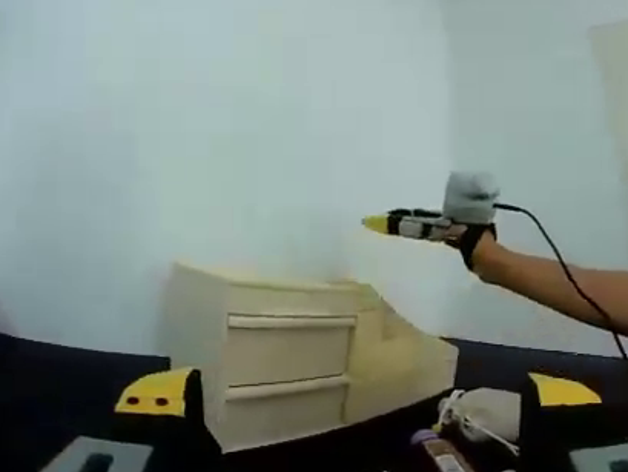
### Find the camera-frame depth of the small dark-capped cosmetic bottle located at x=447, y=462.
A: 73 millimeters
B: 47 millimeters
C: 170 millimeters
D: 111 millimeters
C

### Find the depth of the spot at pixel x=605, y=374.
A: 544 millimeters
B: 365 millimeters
B

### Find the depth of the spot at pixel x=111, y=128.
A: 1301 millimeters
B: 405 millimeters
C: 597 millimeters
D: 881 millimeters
B

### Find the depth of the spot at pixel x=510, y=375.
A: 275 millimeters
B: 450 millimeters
B

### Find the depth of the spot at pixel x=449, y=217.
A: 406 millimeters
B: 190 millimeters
A

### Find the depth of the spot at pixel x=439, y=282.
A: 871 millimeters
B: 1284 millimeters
A

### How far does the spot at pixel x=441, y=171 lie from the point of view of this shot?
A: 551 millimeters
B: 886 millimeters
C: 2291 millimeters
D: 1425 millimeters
B

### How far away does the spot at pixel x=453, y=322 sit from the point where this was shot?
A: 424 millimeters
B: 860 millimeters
B

